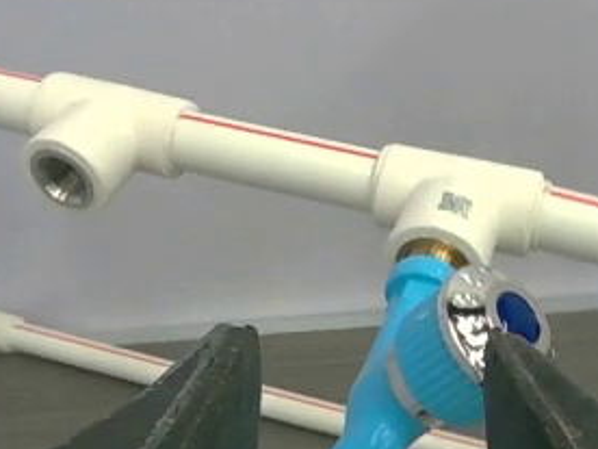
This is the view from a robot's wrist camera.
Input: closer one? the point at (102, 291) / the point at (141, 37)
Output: point at (141, 37)
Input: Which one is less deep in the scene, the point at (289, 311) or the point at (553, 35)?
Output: point at (553, 35)
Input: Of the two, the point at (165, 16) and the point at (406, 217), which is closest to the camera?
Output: point at (406, 217)
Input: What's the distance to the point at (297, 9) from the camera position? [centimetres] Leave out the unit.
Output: 67.2
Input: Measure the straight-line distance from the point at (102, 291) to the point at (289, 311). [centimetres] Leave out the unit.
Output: 17.7
